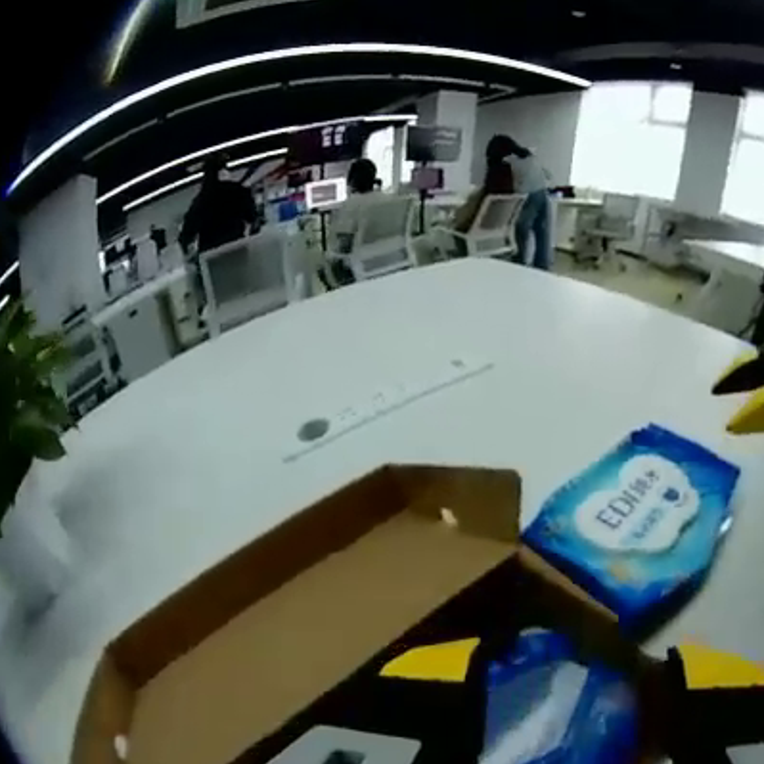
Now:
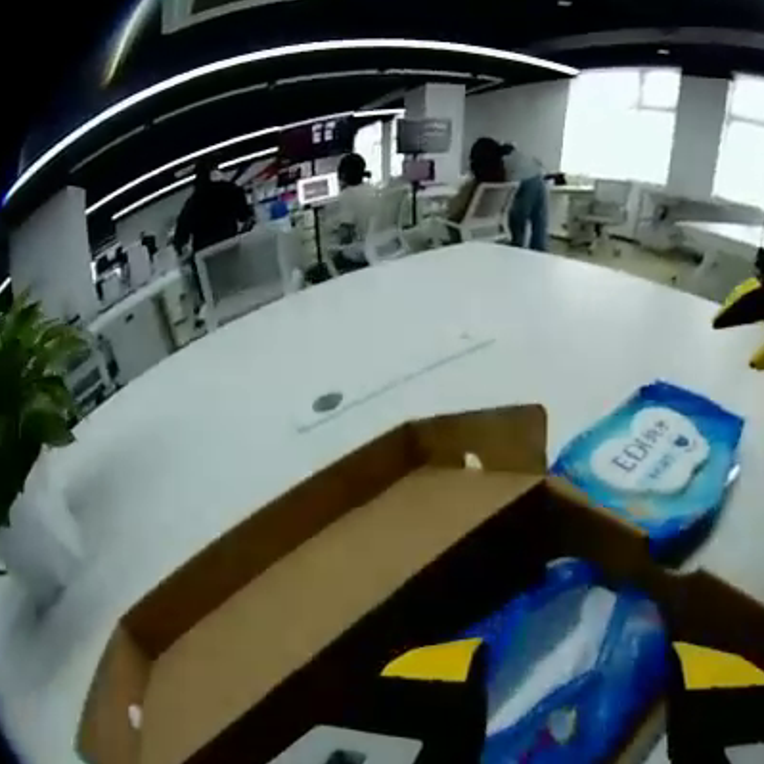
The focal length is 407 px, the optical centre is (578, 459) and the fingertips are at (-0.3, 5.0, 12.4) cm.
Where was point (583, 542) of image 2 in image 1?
[556, 613]
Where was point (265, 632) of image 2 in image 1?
[245, 681]
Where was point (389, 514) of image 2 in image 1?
[367, 563]
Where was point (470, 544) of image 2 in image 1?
[437, 619]
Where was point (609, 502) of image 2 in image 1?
[591, 564]
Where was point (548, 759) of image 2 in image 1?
out of view
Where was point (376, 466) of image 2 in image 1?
[355, 509]
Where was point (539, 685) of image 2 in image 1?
[505, 757]
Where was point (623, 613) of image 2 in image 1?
[592, 692]
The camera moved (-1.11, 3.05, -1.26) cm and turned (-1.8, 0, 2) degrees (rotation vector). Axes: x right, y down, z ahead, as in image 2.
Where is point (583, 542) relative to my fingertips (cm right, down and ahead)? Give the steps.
Same point in image 1: (556, 613)
Lens distortion: too large to triangulate
Depth by eye ≈ 21.3 cm
Right of the camera = (x - centre x) × depth / focal length = (583 - 578) × 21.3 / 407 = 0.3 cm
Down from the camera = (y - centre y) × depth / focal length = (542 - 459) × 21.3 / 407 = 4.3 cm
Offset = (right, down, depth) - fingertips = (0.3, 4.3, 21.3) - (-0.3, 5.0, 12.4) = (0.6, -0.7, 8.9) cm
Between the fingers? no
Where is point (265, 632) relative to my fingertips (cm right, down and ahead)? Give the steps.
Same point in image 1: (245, 681)
Lens distortion: too large to triangulate
Depth by eye ≈ 14.6 cm
Right of the camera ≈ -15.9 cm
Down from the camera ≈ 8.8 cm
Offset = (right, down, depth) - fingertips = (-15.9, 8.8, 14.6) - (-0.3, 5.0, 12.4) = (-15.6, 3.8, 2.2) cm
Between the fingers? no
